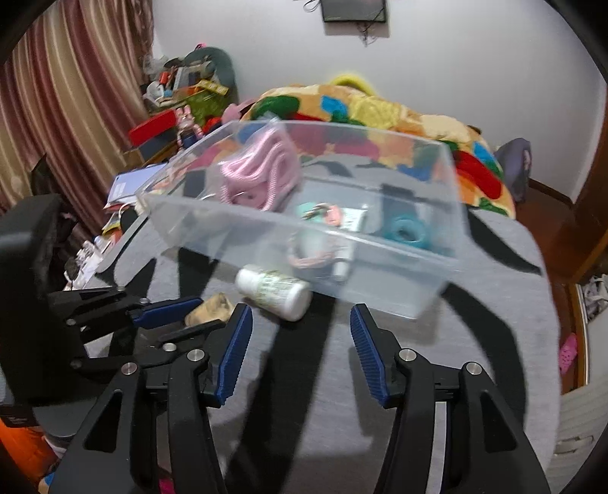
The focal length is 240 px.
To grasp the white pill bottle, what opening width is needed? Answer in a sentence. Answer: The width across the white pill bottle works out to 2.8 centimeters.
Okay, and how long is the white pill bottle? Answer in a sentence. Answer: The longest side of the white pill bottle is approximately 5.5 centimeters.
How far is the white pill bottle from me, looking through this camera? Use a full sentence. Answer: The distance from the camera to the white pill bottle comes out to 15.2 centimeters.
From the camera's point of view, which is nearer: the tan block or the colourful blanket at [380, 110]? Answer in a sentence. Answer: Of the two, the tan block and the colourful blanket, the one nearest the camera is the tan block.
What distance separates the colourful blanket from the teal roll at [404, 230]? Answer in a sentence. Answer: As the crow flies, the colourful blanket to the teal roll is 68.1 centimeters.
